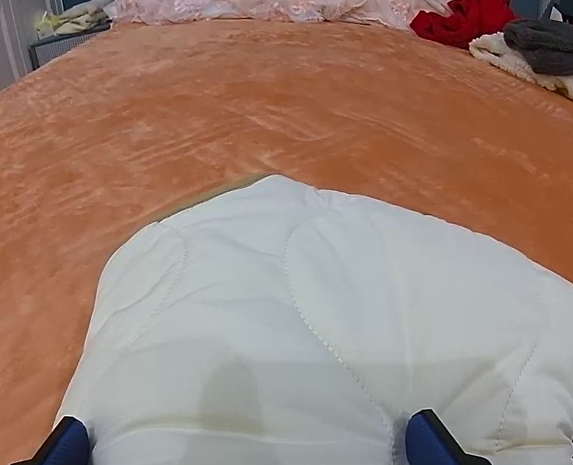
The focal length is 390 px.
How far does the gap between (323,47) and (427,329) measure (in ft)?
2.345

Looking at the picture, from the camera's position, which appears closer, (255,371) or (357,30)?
(255,371)

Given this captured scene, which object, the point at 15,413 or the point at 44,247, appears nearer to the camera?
the point at 15,413

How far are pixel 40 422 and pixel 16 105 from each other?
579 mm

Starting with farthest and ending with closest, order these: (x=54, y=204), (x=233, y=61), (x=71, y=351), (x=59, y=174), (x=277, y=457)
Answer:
1. (x=233, y=61)
2. (x=59, y=174)
3. (x=54, y=204)
4. (x=71, y=351)
5. (x=277, y=457)

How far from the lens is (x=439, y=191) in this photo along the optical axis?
1.014ft

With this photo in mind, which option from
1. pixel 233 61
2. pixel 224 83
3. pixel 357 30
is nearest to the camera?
pixel 224 83

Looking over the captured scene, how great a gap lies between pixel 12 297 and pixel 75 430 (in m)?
0.151

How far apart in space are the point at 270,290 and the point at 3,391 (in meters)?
0.145

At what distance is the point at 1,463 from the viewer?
0.387 feet

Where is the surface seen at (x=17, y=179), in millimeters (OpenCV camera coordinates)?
(-252, -64, 312)

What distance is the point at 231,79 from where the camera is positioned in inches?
20.60

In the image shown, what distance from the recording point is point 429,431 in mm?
97

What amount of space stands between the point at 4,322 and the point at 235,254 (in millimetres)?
149

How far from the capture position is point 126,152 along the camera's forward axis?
344 mm

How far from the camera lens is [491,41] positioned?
2.961 ft

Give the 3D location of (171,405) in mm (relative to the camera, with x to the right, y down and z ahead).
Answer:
(-36, 54, 111)

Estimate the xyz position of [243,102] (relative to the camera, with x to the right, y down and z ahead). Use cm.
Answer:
(-4.7, -15.3, 44.3)

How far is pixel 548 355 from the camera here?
13.3 centimetres

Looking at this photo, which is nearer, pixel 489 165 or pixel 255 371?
pixel 255 371

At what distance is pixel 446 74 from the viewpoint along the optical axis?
0.657 m

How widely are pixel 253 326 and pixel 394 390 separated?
5.5cm

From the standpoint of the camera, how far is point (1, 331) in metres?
0.178
